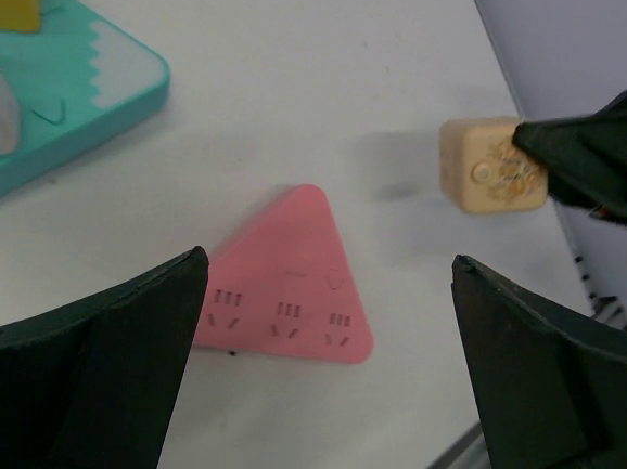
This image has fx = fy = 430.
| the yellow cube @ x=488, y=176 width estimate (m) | 0.061 |
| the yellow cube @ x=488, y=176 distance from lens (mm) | 256 |
